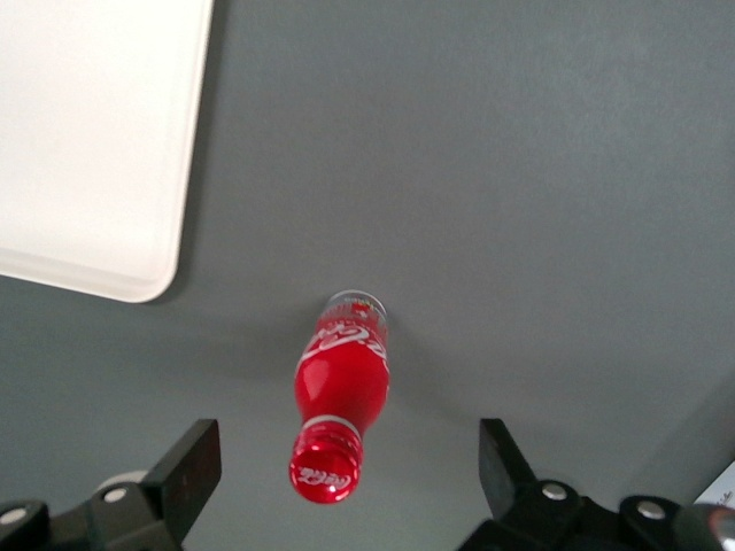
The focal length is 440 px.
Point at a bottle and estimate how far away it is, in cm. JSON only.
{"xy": [342, 378], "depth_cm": 21.3}
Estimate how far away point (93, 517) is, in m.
0.090
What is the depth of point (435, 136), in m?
0.319
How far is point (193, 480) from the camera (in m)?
0.121
